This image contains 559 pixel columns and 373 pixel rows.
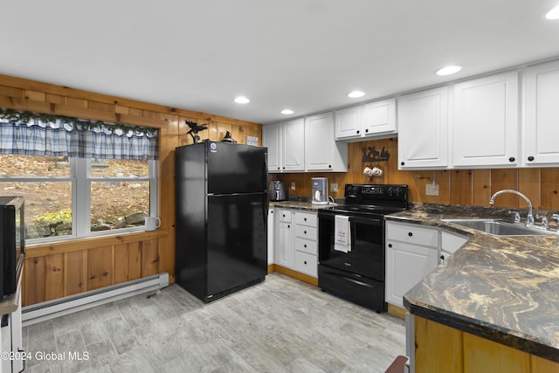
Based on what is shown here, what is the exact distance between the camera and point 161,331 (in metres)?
2.23

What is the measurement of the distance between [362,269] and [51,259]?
2997mm

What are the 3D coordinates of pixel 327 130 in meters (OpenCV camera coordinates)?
(0.61, -0.71, 3.33)

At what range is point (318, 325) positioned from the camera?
231cm

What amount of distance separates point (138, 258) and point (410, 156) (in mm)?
3127

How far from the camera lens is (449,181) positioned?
2.64 m

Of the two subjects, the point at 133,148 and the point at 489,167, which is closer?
the point at 489,167

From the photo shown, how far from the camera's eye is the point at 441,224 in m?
2.09

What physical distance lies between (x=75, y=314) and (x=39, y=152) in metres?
1.55

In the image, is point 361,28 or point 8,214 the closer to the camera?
point 8,214

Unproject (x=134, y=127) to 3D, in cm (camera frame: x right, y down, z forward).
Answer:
(-164, -67, 297)

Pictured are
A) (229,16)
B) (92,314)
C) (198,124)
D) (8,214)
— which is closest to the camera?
(8,214)

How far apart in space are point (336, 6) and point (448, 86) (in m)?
1.58

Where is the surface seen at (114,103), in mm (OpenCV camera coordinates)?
(-1757, -886, 2807)

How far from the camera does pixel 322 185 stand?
3.50m

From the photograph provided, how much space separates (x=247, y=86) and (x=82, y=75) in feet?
4.60

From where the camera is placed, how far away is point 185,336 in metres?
2.16

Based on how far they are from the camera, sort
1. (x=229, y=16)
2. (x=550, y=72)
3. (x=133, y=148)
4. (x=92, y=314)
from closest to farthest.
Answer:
(x=229, y=16) → (x=550, y=72) → (x=92, y=314) → (x=133, y=148)

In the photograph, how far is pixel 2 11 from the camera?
139cm

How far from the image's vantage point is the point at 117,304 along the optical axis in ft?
8.86

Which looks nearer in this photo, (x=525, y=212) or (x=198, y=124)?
(x=525, y=212)

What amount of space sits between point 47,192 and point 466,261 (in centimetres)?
335

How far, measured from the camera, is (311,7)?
1360 millimetres
